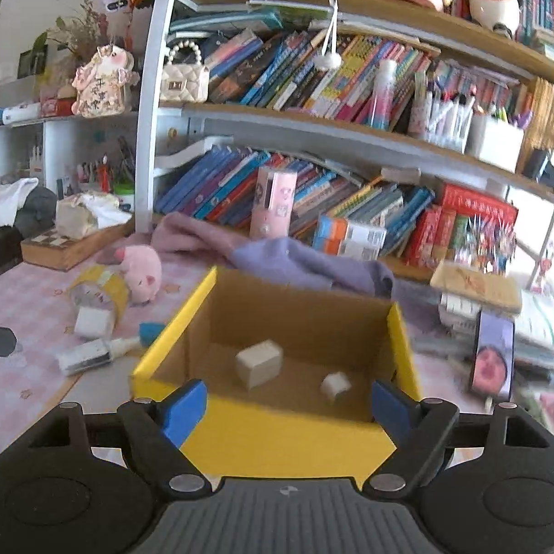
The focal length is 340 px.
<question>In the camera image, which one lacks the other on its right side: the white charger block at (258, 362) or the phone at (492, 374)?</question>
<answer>the phone</answer>
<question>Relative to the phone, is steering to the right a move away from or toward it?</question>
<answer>toward</answer>
